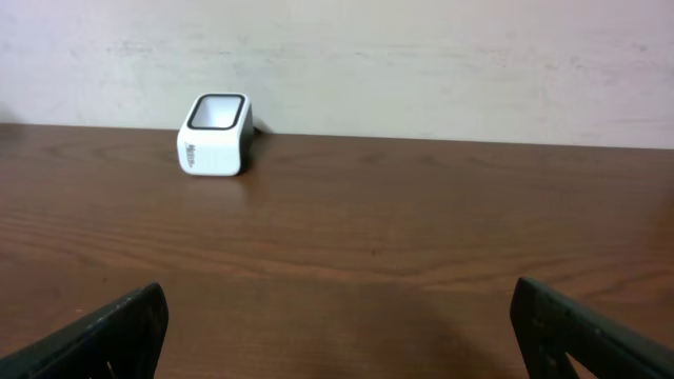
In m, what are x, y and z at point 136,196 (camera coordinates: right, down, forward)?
(-0.256, 0.011, 0.440)

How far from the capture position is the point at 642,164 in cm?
52.3

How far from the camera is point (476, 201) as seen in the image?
43.1cm

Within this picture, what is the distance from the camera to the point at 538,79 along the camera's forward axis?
53.4cm

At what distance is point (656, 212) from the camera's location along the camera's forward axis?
416mm

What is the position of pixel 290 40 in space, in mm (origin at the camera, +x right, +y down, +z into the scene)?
(-68, -231, 532)

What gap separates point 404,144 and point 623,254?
323 millimetres

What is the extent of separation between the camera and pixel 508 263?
33.7cm

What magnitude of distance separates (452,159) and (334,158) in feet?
0.603

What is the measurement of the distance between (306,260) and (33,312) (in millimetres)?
236

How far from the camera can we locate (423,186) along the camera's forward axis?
0.464m

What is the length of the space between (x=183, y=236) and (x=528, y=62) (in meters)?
0.546

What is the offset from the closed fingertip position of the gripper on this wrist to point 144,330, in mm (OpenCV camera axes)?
(-46, 0, -12)

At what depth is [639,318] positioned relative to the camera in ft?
0.929

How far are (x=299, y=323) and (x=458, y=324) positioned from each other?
130mm

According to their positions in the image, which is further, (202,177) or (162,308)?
(202,177)

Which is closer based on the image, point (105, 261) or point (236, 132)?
point (105, 261)

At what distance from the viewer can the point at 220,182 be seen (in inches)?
18.49

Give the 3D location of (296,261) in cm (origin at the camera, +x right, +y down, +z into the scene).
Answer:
(-3.7, 7.3, 33.9)

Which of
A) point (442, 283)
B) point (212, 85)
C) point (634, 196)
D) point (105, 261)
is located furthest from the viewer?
point (212, 85)

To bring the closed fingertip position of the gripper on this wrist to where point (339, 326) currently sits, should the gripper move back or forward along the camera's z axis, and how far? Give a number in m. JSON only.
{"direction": "forward", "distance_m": 0.182}

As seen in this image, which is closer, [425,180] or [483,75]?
[425,180]

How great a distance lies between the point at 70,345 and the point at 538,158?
608mm

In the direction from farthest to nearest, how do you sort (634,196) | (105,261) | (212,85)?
1. (212,85)
2. (634,196)
3. (105,261)

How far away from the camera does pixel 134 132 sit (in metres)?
0.624

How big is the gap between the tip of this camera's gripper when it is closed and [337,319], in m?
0.202

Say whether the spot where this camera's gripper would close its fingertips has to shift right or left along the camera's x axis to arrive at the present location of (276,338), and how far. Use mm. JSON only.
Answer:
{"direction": "left", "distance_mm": 45}
